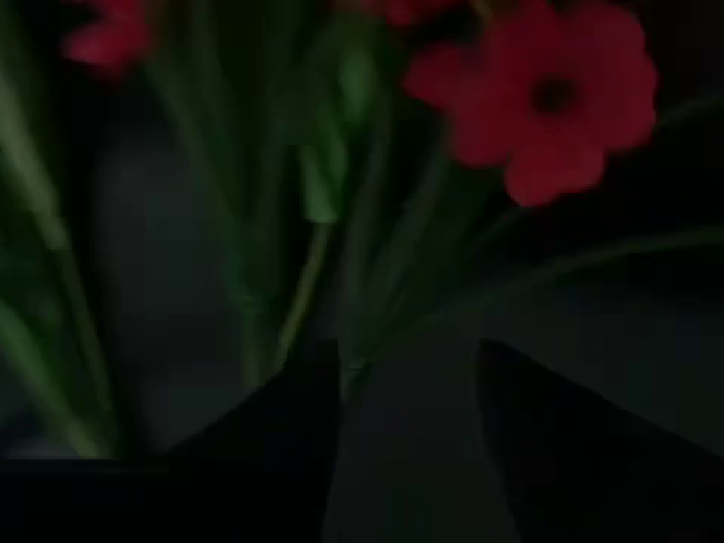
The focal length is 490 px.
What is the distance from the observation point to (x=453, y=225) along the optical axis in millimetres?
135

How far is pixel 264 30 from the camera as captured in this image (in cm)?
14.0

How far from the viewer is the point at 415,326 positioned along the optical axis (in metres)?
0.155

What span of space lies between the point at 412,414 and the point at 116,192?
0.148 m

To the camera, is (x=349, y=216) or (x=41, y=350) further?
(x=41, y=350)

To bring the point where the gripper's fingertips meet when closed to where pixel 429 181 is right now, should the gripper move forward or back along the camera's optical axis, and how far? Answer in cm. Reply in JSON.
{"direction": "forward", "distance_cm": 2.3}

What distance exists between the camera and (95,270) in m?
0.226

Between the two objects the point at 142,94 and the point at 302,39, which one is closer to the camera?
the point at 302,39

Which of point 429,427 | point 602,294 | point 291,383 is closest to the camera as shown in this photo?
point 291,383

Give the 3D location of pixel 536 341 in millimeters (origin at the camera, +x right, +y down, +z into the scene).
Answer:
(52, 21, 144)

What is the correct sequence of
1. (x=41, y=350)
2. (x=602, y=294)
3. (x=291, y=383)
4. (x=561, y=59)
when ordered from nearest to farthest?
1. (x=291, y=383)
2. (x=561, y=59)
3. (x=602, y=294)
4. (x=41, y=350)

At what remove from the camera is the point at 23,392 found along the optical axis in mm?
298

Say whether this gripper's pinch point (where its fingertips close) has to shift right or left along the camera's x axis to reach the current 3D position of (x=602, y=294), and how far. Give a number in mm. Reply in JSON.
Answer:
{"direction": "right", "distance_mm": 54}

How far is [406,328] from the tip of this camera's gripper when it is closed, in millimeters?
45

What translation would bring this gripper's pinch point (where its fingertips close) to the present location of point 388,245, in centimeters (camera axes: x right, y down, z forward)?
(-0.4, -2.7, 3.7)

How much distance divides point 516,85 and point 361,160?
0.048m

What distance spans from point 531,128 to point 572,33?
0.021 m

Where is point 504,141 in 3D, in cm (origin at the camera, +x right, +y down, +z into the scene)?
(3.3, -3.1, 11.5)

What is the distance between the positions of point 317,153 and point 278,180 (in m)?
0.019

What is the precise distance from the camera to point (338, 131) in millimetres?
139

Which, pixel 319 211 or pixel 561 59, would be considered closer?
pixel 561 59

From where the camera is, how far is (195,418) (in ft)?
0.765

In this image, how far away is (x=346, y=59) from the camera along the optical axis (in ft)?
0.430

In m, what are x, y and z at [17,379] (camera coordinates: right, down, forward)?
(-0.209, 0.065, 0.296)

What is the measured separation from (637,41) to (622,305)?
0.066 m

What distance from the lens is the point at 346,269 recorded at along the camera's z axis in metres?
0.157

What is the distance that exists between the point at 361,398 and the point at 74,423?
6.14 inches
